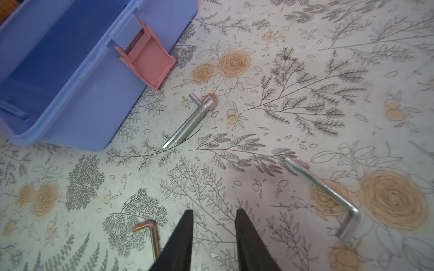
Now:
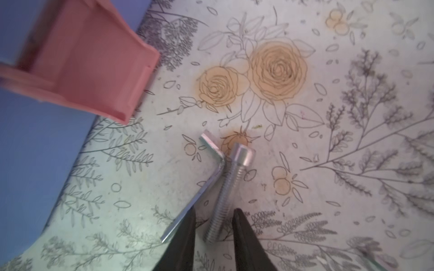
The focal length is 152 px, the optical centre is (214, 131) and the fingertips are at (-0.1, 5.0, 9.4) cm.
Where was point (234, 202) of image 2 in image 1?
[204, 128]
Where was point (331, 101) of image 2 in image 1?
[263, 74]
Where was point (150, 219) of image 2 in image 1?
[159, 138]
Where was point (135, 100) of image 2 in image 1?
[161, 79]
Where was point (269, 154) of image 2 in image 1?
[226, 103]
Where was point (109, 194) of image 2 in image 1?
[142, 126]
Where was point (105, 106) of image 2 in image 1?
[148, 79]
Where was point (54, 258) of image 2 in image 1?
[110, 158]
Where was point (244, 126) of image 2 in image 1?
[214, 90]
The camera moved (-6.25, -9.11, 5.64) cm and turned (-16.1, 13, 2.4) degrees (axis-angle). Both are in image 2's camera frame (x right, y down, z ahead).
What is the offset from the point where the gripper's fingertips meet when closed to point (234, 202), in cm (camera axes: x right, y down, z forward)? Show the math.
In image 1: (204, 128)
Lens distortion: small
Without the rotation = (204, 128) rotated by (16.1, -13, -2.4) degrees = (166, 84)
Parallax in y = 84 - 202 = -118 px
Pixels from centre = 84 - 131 = -47 px
Depth = (focal length * move down - pixels from centre * move ahead) / parallax = (152 * (-9.11) - (-47) * 5.64) / (-118) = (-1384.72 - (-265.08)) / (-118) = -1119.64 / (-118) = 9.5 cm
Right of the camera: about 1.3 cm
Down from the camera: about 4.1 cm
Offset = (right, down, depth) - fingertips = (1.3, 4.1, 9.5) - (-0.1, 5.0, 9.4) = (1.4, -0.9, 0.1) cm
Would closing now pinch that exact spot? yes
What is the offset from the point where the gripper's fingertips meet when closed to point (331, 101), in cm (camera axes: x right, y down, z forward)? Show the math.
In image 1: (263, 74)
Lens distortion: small
Without the rotation = (263, 74) rotated by (16.1, -13, -2.4) degrees = (228, 21)
Parallax in x = 228 - 331 = -103 px
Pixels from centre = 228 - 214 = 14 px
Depth = (focal length * move right - pixels from centre * move ahead) / parallax = (152 * (-6.25) - 14 * 5.64) / (-103) = (-950 - 78.96) / (-103) = -1028.96 / (-103) = 10.0 cm
Right of the camera = (x - centre x) * depth / focal length = (331 - 214) * 10.0 / 152 = 7.7 cm
Down from the camera = (y - centre y) * depth / focal length = (101 - 131) * 10.0 / 152 = -2.0 cm
Offset = (right, down, depth) - fingertips = (7.7, -2.0, 10.0) - (-0.1, 5.0, 9.4) = (7.8, -7.0, 0.6) cm
Would closing now pinch that exact spot? no
